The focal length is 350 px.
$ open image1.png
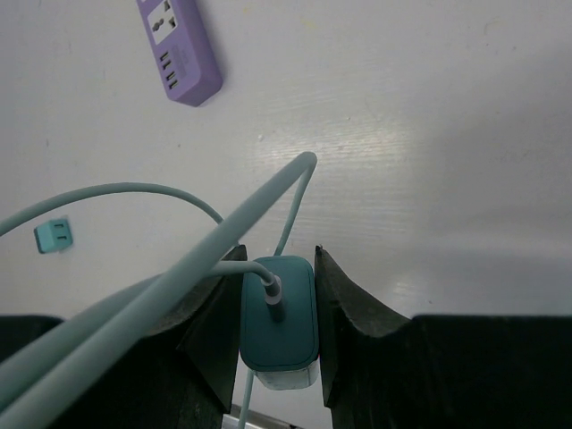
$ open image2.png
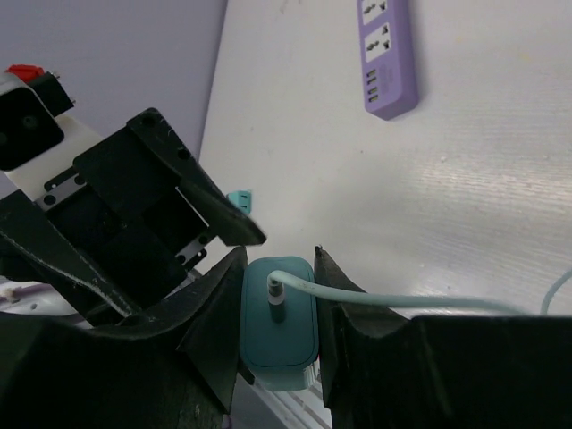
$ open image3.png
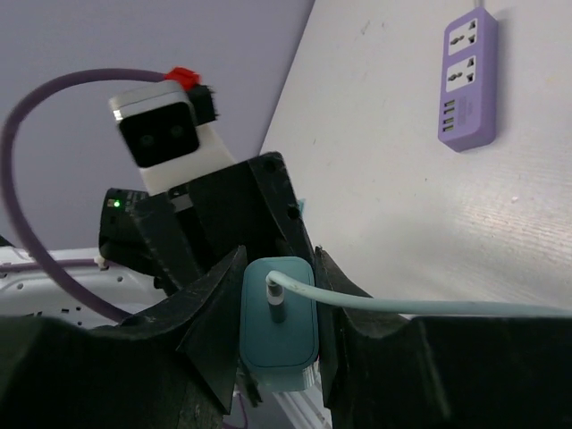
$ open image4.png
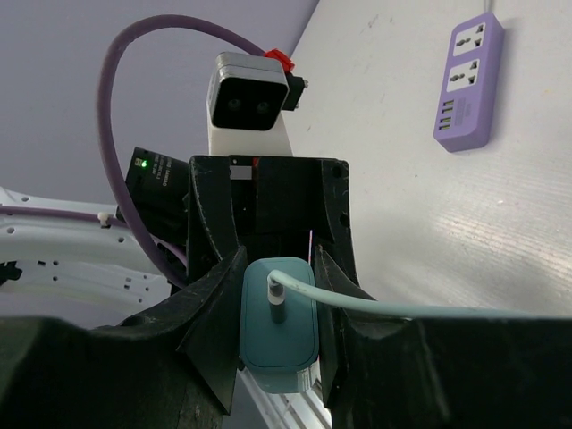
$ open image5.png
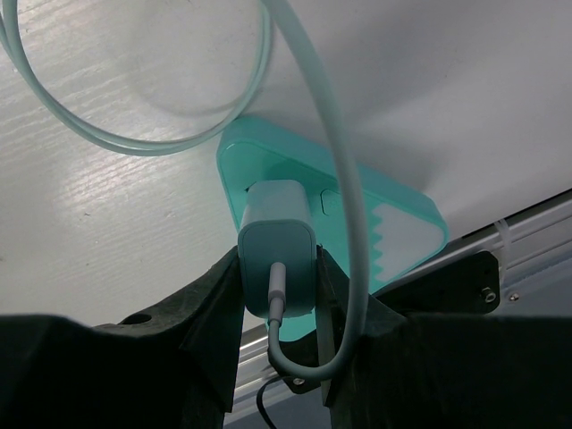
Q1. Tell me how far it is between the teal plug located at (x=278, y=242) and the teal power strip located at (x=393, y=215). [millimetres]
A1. 85

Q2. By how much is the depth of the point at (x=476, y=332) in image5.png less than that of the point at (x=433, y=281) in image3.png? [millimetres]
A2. 351

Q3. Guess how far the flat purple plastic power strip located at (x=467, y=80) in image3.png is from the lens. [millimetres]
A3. 379

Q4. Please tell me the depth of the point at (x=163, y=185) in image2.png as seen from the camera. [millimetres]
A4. 228

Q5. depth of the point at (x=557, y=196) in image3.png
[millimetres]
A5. 306

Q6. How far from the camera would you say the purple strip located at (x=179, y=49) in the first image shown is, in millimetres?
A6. 334

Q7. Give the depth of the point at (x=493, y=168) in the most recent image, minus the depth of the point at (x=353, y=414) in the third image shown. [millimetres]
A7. 169

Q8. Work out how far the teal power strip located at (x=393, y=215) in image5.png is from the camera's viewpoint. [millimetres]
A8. 186

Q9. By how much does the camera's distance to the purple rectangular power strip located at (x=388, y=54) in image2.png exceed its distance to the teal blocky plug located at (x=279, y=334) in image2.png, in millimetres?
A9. 254

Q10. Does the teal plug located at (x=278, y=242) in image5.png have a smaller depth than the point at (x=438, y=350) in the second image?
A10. No.

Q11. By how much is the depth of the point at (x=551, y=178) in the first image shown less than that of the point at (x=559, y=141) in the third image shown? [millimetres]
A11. 92

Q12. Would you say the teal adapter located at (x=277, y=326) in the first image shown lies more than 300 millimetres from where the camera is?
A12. No.

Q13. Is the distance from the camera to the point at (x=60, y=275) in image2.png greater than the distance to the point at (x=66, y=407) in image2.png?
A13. Yes.

